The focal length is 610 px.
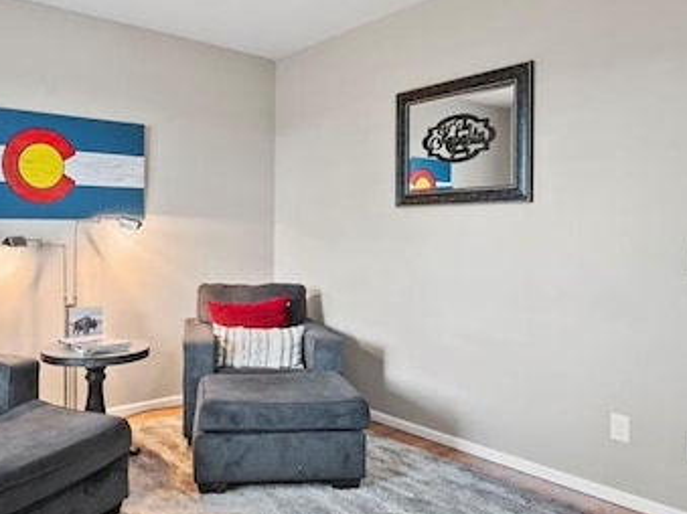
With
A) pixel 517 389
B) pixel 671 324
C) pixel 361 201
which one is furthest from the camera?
pixel 361 201

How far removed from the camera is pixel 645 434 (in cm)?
278

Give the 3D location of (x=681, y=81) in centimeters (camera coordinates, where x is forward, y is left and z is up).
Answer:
(267, -133, 70)

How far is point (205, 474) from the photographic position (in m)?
2.64

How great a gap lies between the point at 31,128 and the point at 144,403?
185 cm

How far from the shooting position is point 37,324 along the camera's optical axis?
10.9 feet

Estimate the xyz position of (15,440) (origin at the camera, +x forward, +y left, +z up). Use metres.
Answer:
(2.01, 1.16, -0.65)

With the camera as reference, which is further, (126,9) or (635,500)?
(126,9)

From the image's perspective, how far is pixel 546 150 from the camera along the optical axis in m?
3.09

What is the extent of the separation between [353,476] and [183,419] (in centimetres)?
114

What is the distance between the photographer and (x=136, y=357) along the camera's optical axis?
2873 millimetres

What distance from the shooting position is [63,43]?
11.2ft

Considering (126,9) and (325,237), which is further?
(325,237)

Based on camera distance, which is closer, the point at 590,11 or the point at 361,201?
the point at 590,11

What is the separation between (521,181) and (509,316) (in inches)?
26.8

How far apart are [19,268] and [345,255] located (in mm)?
2011

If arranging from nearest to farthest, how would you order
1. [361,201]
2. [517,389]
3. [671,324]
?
[671,324] < [517,389] < [361,201]

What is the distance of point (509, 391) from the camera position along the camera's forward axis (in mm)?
3238

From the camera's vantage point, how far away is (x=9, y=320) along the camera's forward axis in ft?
10.5

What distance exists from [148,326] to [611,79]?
2.88 metres

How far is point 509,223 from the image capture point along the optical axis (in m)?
3.23

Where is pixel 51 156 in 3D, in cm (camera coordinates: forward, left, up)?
(335, 170, 58)

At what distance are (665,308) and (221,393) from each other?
191 centimetres
